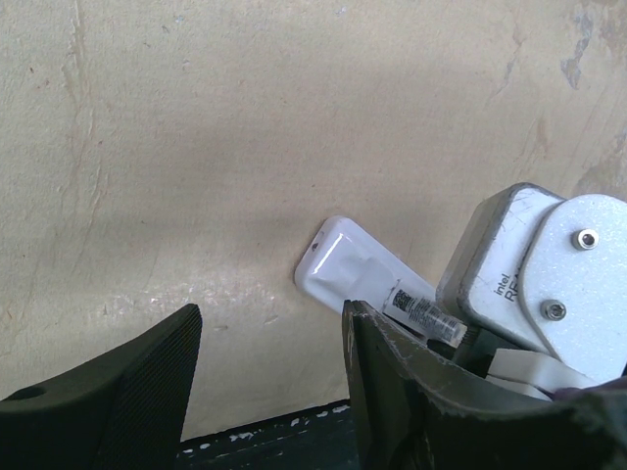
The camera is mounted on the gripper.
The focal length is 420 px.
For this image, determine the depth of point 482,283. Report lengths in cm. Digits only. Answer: 10.9
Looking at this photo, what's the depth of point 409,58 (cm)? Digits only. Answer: 26.2
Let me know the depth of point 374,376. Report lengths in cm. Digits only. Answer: 10.4
